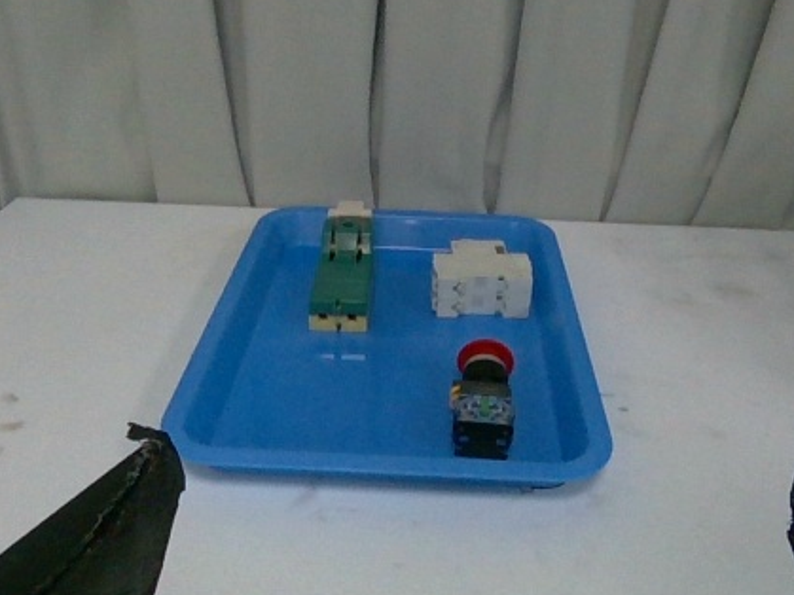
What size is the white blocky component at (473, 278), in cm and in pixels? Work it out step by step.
Actual size ≈ 7.6 cm
Edges: (433, 278), (531, 278)
Size in pixels = 531 − 433 = 98 px
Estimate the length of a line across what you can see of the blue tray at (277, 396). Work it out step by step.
Actual size ≈ 25.7 cm
Edges: (204, 335), (586, 355)
Size in pixels = √((586 − 204)² + (355 − 335)²) = 383 px
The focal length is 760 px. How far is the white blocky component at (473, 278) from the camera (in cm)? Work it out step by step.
Distance = focal length × actual size / size in pixels = 760 × 7.6 / 98 = 58.9 cm
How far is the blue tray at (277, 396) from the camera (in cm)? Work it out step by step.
Distance = focal length × actual size / size in pixels = 760 × 25.7 / 383 = 51.0 cm
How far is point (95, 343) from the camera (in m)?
0.557
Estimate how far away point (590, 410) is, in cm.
45.8
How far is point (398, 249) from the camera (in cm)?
68.7
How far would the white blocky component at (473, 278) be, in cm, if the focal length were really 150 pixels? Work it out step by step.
Distance = focal length × actual size / size in pixels = 150 × 7.6 / 98 = 11.6 cm
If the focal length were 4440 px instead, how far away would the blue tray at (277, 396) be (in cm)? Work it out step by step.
Distance = focal length × actual size / size in pixels = 4440 × 25.7 / 383 = 297.9 cm
